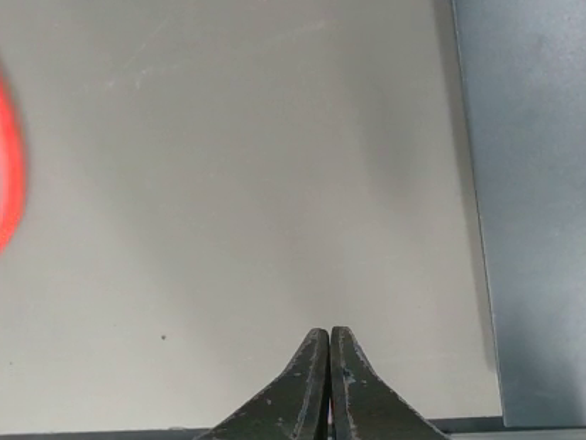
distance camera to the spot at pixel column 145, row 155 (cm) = 19.3
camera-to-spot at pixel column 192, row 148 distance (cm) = 18.7
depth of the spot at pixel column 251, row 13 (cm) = 15.6
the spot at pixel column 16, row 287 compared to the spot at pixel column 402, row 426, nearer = spot at pixel column 402, row 426
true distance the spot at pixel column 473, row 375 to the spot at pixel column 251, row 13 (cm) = 16.1
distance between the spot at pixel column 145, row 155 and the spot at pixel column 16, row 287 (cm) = 10.6
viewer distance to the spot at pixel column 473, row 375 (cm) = 22.1
